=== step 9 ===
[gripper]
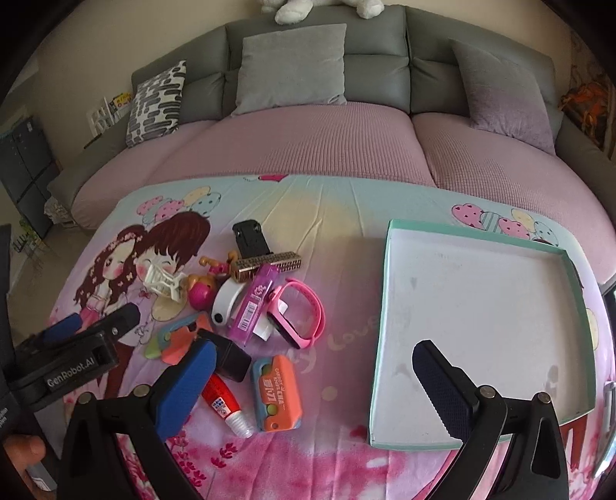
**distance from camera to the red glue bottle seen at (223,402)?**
7.0 inches

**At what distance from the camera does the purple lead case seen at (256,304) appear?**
8.3 inches

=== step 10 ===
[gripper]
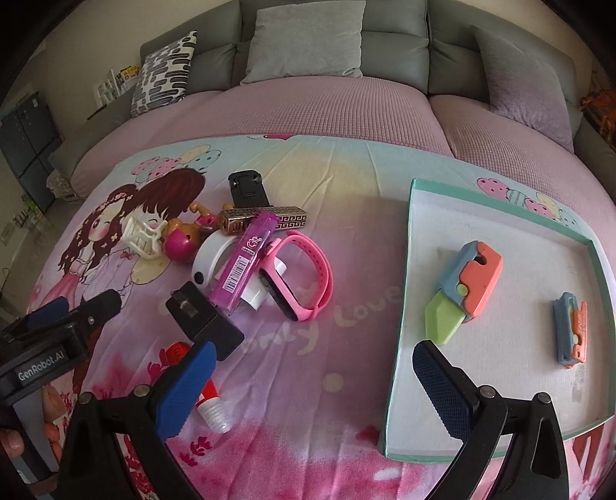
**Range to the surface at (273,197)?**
9.8 inches

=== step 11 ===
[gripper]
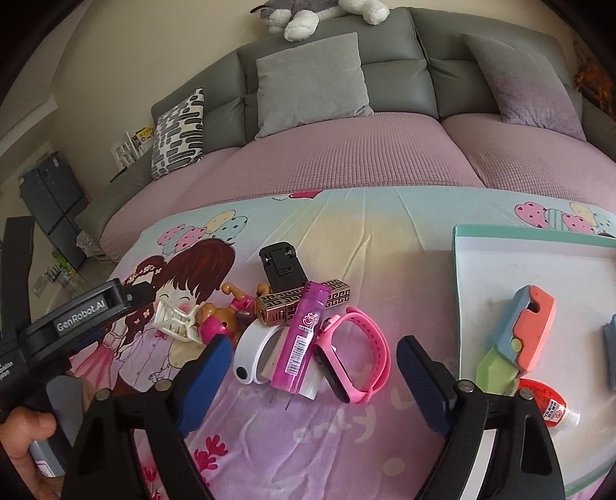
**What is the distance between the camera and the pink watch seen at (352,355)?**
6.8 inches

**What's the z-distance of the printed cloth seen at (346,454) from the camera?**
4.9 inches

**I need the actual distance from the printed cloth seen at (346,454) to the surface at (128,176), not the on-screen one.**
64.1 inches

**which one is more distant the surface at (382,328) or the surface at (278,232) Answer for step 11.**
the surface at (278,232)

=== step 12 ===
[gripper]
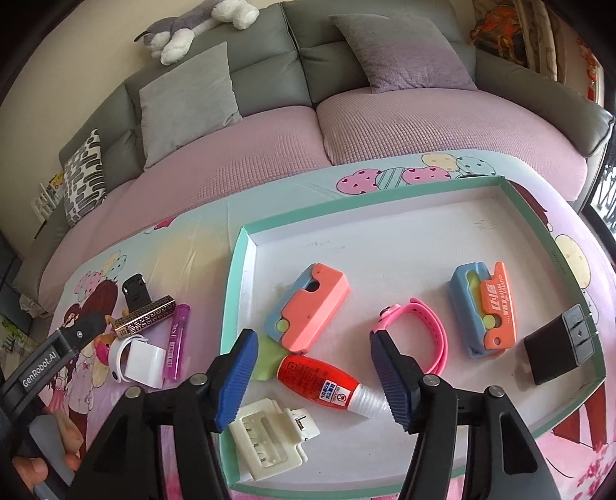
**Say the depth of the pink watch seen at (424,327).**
6.1 inches

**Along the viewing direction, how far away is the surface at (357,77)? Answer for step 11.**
22.0 inches

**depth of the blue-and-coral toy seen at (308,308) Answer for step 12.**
6.6 inches

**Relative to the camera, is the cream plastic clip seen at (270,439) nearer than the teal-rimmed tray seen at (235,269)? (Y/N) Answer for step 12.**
Y

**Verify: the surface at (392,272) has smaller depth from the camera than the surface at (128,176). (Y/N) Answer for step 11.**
Y

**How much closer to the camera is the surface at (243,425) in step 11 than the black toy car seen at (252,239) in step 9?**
4.7 inches

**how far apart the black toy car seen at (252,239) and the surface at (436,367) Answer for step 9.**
9.5 inches

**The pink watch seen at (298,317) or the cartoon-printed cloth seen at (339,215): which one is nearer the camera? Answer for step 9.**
the pink watch

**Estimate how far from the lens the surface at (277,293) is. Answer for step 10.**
6.3 inches

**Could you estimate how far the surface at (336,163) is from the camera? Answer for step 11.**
16.3 inches

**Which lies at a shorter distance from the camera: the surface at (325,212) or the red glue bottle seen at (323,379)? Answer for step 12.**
the red glue bottle seen at (323,379)

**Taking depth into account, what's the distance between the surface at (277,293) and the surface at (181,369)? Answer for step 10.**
3.6 inches

